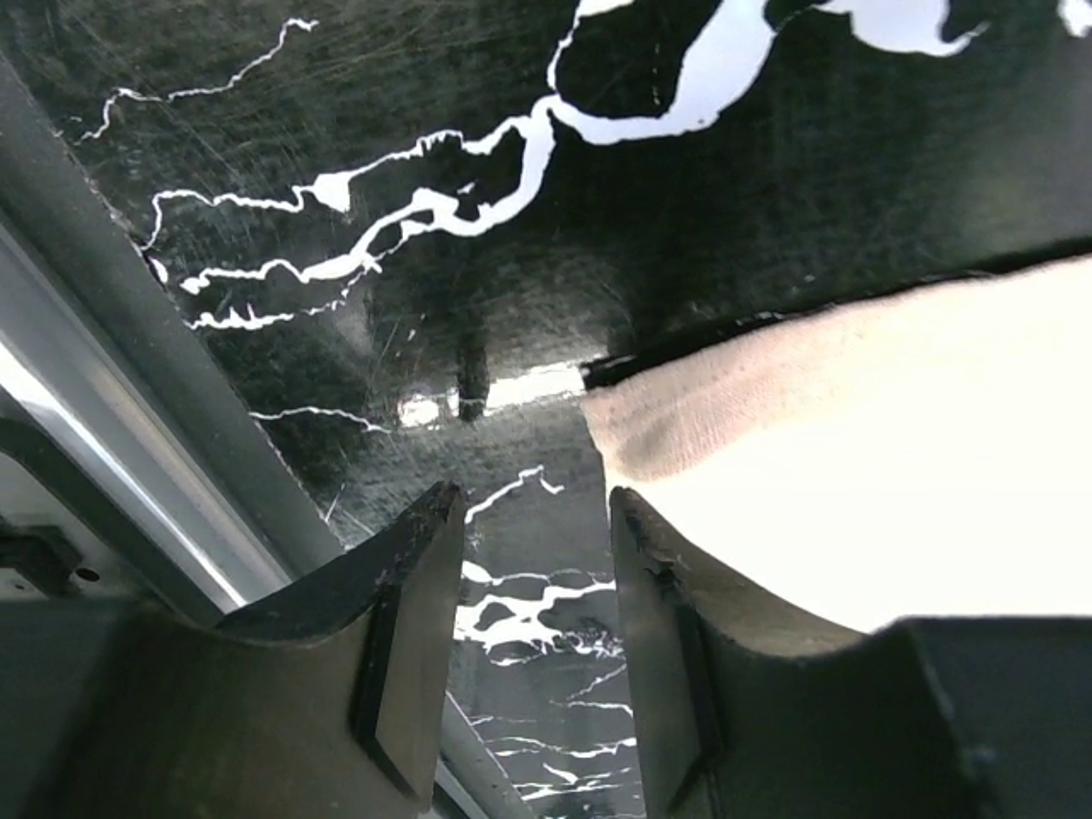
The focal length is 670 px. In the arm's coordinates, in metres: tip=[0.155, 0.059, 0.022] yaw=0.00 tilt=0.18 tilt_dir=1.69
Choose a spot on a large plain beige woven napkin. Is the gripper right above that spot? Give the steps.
Large plain beige woven napkin: at (881, 459)
Going straight down, the gripper lands at: (542, 451)
Gap right in the picture ~ 0.078 m
Gap up in the picture ~ 0.006 m
Picture right, in the arm's axes = (cos(yaw), sin(yaw)) = (cos(0.00), sin(0.00)) = (1.000, 0.000)
Picture up, in the arm's axes = (-sin(yaw), cos(yaw)) = (0.000, 1.000)
Move = gap right * picture right + gap up * picture up = 0.078 * (1.000, 0.000) + 0.006 * (0.000, 1.000) = (0.078, 0.006) m
Target = tip + move = (0.155, 0.059) + (0.078, 0.006) = (0.233, 0.065) m
Length of the move = sqrt(0.078**2 + 0.006**2) = 0.078 m
Lined up (within 0.02 m)? 0.078 >= 0.02, so no
